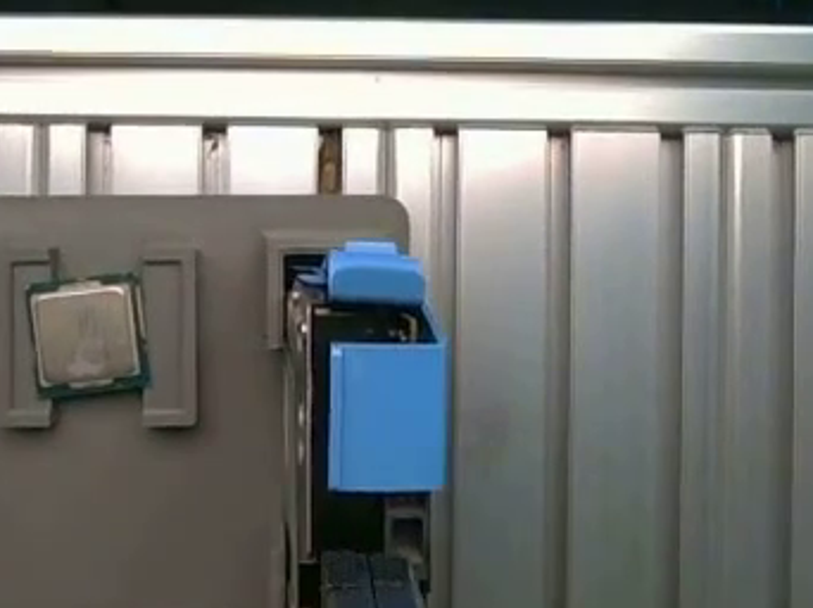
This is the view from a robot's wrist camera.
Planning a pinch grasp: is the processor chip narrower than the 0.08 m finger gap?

yep

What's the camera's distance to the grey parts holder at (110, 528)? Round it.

0.32 m

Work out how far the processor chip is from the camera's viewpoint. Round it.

0.30 m

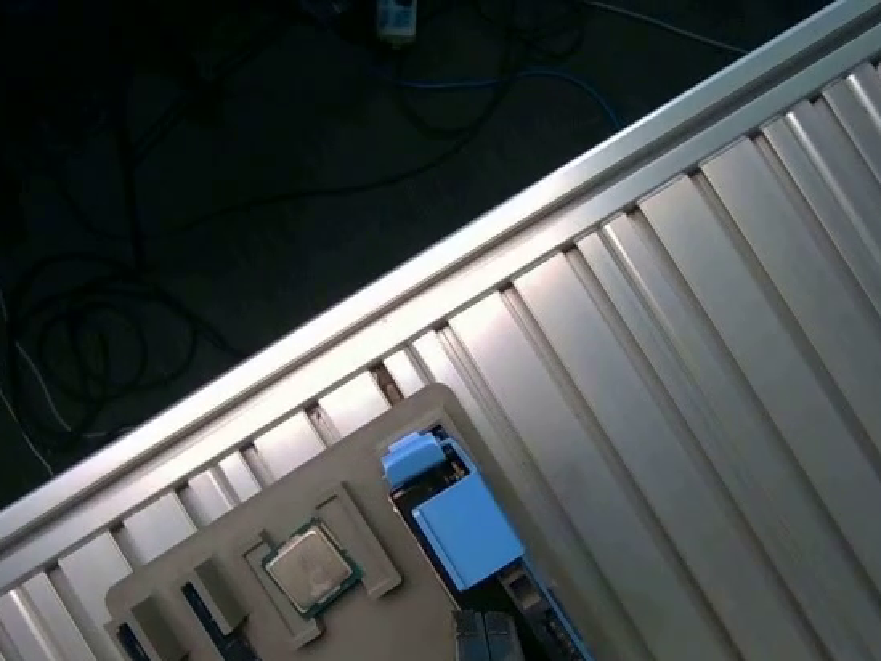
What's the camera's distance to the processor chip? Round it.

0.31 m

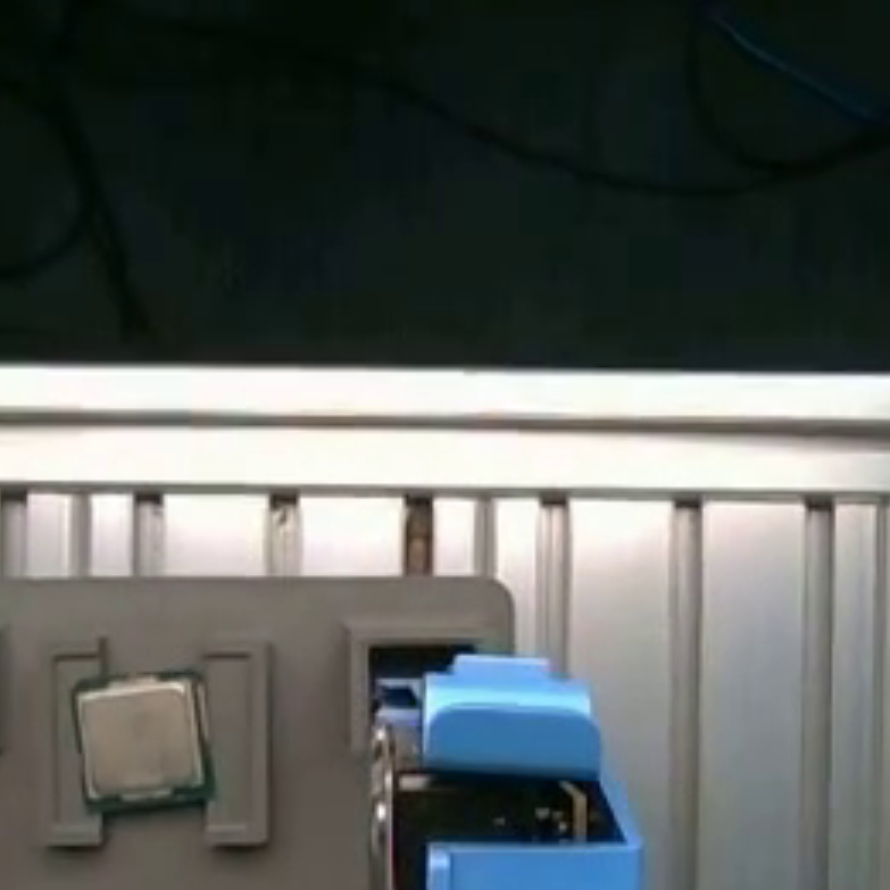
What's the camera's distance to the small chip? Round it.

0.38 m

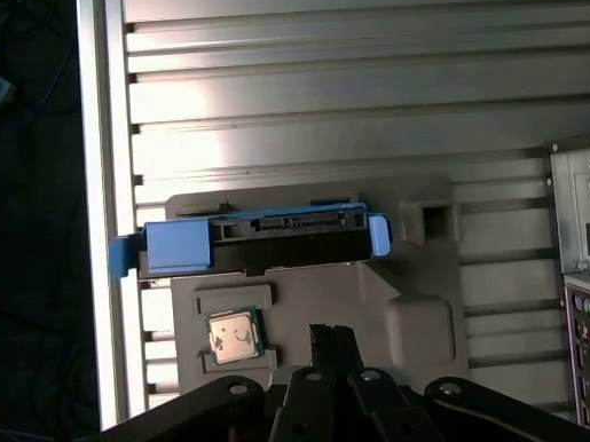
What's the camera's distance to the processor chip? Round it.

0.33 m

